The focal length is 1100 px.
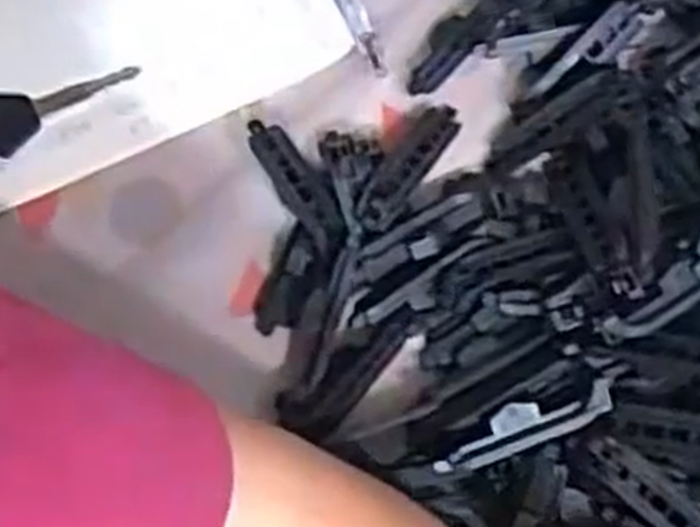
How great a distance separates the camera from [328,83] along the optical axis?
0.502 metres

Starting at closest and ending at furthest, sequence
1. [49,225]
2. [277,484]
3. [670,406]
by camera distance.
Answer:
[277,484]
[670,406]
[49,225]

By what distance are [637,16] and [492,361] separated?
172 mm

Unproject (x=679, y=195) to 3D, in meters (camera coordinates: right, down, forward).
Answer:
(0.139, -0.029, 0.464)

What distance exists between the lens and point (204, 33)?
0.509 meters

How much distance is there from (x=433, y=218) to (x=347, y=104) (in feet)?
0.233

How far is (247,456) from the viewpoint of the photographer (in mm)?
335

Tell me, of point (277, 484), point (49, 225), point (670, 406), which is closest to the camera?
point (277, 484)

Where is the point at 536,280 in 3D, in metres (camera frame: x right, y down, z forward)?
(0.077, 0.007, 0.458)

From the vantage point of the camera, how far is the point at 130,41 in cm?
51.1

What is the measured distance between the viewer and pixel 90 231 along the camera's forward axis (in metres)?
0.489

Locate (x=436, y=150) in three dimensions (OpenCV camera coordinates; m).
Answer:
(0.039, -0.050, 0.489)

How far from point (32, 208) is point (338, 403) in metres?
0.163

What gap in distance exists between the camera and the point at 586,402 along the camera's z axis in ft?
1.435

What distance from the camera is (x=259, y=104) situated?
1.651ft

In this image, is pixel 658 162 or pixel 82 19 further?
pixel 82 19

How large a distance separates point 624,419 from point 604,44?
0.546ft

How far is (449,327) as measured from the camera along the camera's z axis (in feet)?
1.538

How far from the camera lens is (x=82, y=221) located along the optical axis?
490 millimetres

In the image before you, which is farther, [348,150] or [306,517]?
[348,150]

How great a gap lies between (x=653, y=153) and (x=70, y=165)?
0.256m

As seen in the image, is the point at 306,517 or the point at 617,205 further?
the point at 617,205

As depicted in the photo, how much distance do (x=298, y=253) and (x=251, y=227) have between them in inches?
0.90
